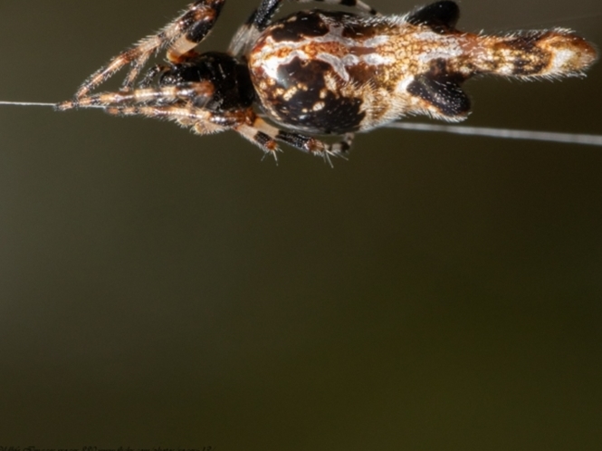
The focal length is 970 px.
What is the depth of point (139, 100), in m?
0.028
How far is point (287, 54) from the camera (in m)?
0.027
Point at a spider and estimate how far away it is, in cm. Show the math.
Pixel: (320, 69)
Endpoints: (60, 105), (596, 54)
Size in pixels = √((596 - 60)² + (105 - 54)²) = 538 px
Physical size ≈ 1.5 cm
Depth = focal length · physical size / size in pixels = 970 · 1.5 / 538 = 2.7 cm
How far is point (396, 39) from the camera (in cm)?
2.7
